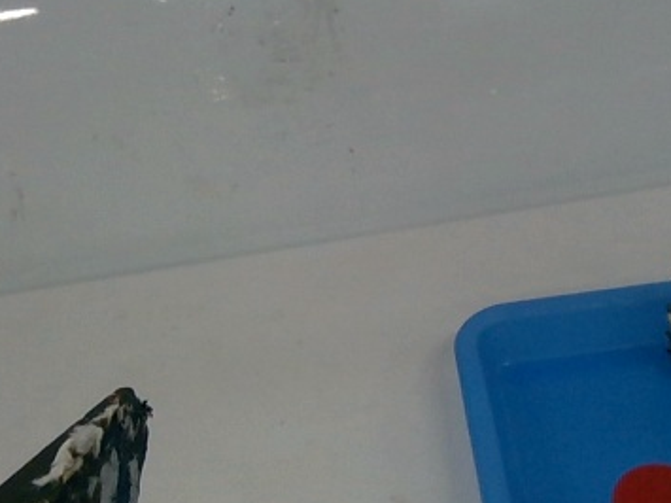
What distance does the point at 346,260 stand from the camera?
0.579m

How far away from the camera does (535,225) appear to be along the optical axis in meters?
0.573

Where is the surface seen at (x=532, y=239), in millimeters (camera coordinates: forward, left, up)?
(560, -147, 10)

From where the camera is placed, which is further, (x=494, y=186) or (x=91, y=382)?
(x=494, y=186)

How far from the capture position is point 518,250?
551mm

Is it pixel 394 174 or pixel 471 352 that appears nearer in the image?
pixel 471 352

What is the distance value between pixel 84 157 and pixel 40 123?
0.040 m

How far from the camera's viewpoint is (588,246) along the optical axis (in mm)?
541

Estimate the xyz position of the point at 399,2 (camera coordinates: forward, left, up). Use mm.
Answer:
(567, -49, 187)

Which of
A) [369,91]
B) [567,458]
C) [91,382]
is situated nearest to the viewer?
[567,458]

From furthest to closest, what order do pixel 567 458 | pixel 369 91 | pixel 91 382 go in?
1. pixel 369 91
2. pixel 91 382
3. pixel 567 458

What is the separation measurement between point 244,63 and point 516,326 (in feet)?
0.953

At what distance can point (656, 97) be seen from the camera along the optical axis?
58.5 centimetres

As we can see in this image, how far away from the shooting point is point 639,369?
43.1 cm

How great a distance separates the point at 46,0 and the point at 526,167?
1.258ft

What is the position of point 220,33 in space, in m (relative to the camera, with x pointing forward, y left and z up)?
(0.576, 0.085, 0.164)

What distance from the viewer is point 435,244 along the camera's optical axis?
1.881 feet

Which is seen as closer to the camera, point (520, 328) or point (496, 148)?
point (520, 328)

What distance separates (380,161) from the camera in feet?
1.983

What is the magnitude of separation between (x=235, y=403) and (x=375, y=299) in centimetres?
12.2

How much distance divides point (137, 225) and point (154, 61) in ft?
0.429

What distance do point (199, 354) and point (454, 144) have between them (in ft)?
0.831

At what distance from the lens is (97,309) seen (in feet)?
1.902
